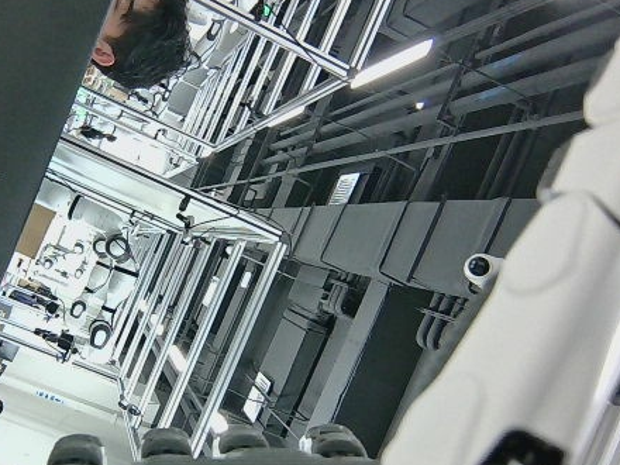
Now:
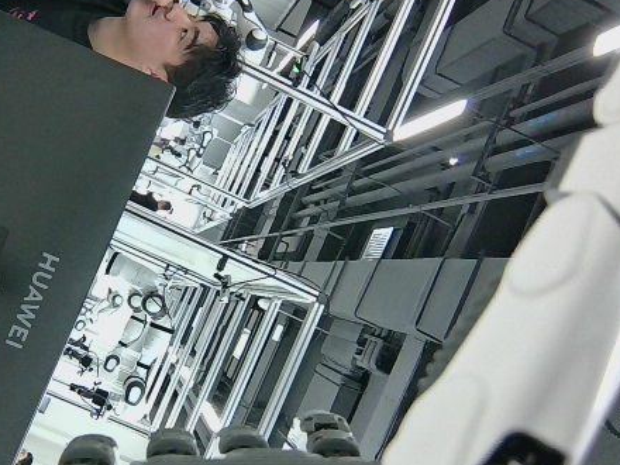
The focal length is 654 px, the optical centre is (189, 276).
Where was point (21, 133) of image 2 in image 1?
out of view
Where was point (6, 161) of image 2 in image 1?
out of view
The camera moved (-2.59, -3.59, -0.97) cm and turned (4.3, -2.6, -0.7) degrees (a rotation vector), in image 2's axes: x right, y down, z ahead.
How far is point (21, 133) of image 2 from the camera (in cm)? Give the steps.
Same point in image 1: out of view, so can't triangulate
Depth by eye ≈ 68.1 cm
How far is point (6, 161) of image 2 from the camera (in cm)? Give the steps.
Same point in image 1: out of view, so can't triangulate
Depth by eye ≈ 68.1 cm
